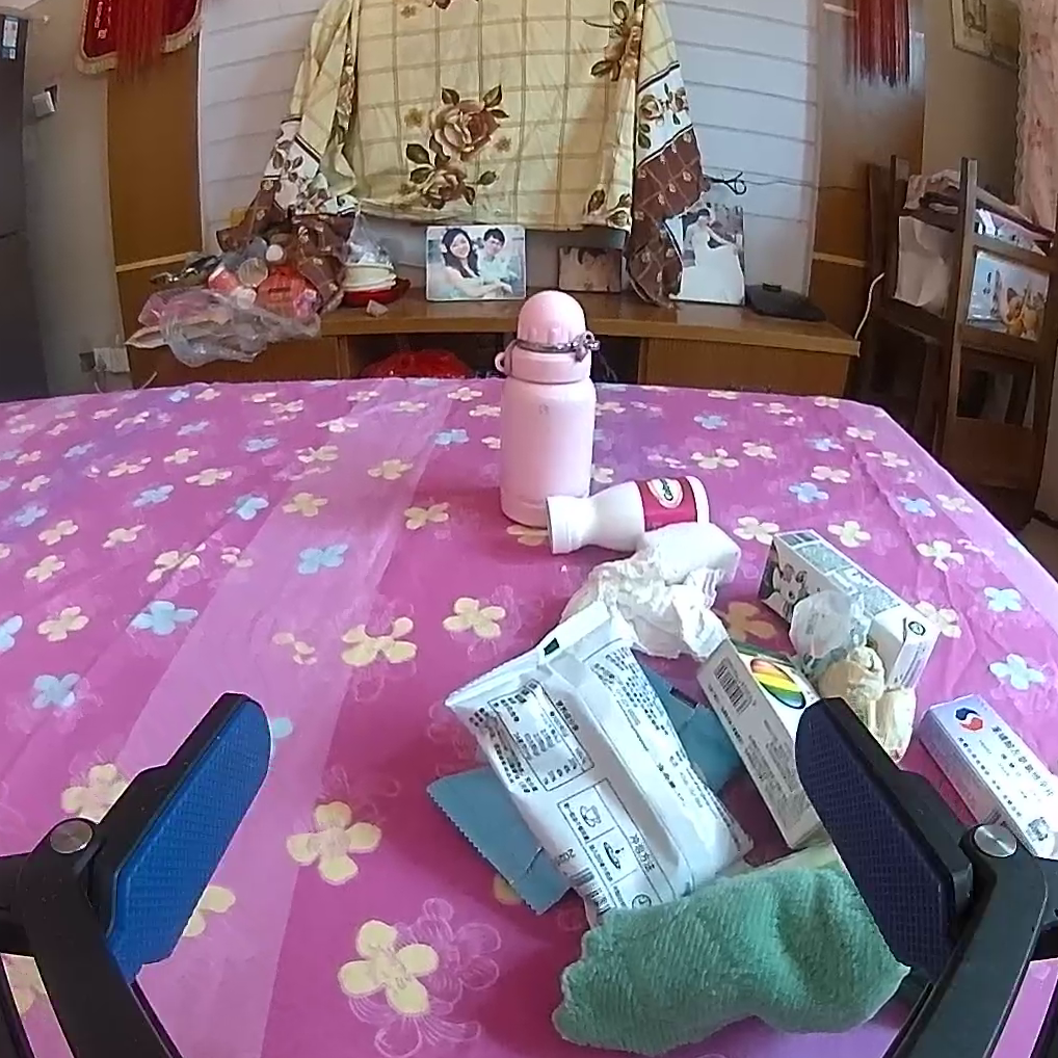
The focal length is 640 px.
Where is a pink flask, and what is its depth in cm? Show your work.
Location: (544, 366)
Endpoints: (539, 526), (549, 290)
Size in the image = sqrt((549 - 539)^2 + (526 - 290)^2) = 236 px
Real size: about 16.9 cm
Distance = focal length * real size / size in the image = 640 * 16.9 / 236 = 45.8 cm
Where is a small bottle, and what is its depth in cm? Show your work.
Location: (625, 511)
Endpoints: (548, 529), (708, 504)
Size in the image = sqrt((708 - 548)^2 + (529 - 504)^2) = 162 px
Real size: about 11.0 cm
Distance = focal length * real size / size in the image = 640 * 11.0 / 162 = 43.5 cm
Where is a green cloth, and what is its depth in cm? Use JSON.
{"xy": [781, 943], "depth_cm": 15.4}
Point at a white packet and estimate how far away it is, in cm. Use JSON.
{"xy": [573, 726], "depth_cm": 23.7}
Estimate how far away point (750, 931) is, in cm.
15.8
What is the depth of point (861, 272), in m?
1.575
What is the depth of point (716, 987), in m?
0.148
